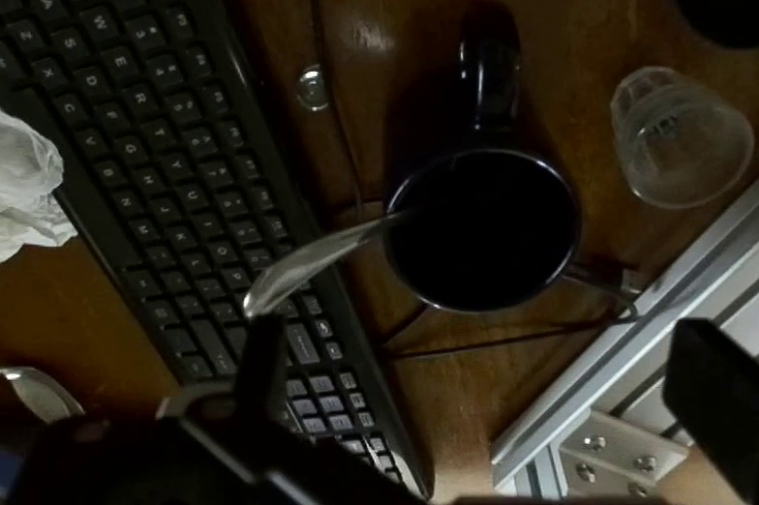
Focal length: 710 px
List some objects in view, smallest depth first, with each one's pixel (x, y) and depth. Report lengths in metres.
clear plastic cup: [679, 144], 0.324 m
black mug: [494, 223], 0.325 m

